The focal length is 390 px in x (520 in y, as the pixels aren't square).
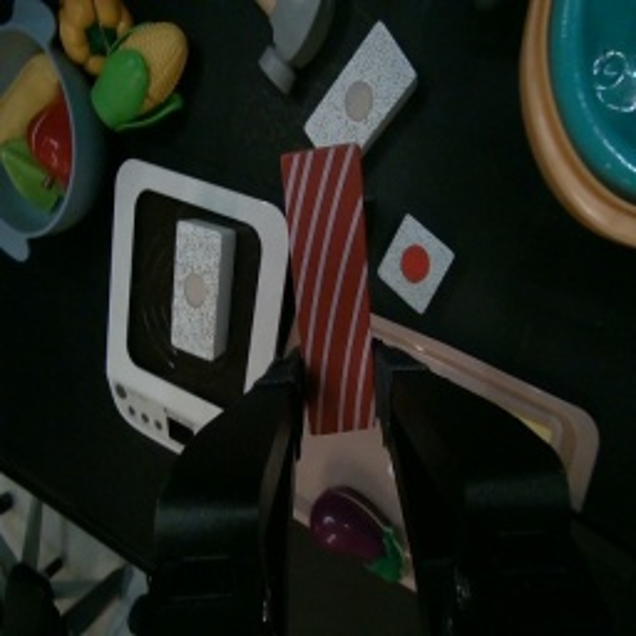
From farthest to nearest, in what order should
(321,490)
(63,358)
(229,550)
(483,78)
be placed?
(63,358) > (321,490) > (483,78) > (229,550)

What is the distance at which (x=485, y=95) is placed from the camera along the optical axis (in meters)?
0.24

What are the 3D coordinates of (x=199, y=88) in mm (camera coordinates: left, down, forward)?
(97, -143, 320)

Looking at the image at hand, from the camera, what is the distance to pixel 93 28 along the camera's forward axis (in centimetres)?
30.9

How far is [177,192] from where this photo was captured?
301 mm

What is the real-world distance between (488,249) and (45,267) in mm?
434

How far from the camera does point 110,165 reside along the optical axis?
1.188ft

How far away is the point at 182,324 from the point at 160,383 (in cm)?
6.6

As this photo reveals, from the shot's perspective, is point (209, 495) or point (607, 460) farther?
point (607, 460)

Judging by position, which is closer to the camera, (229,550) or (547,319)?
(229,550)

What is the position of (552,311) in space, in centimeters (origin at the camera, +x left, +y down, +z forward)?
(-15.1, -0.4, 24.8)

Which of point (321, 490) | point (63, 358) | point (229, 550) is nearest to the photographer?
point (229, 550)

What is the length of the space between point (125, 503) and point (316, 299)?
1.289 feet

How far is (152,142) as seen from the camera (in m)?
0.34

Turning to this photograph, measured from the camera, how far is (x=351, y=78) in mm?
251

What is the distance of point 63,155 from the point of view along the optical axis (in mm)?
319

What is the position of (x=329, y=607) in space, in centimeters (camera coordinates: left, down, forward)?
(-1.0, 19.2, 34.4)

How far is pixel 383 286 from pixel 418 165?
0.07 metres

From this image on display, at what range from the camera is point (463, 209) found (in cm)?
25.9

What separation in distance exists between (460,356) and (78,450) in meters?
0.42

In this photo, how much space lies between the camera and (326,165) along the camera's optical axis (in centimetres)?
12.2

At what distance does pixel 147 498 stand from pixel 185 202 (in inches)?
9.73

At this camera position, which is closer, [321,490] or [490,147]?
[490,147]
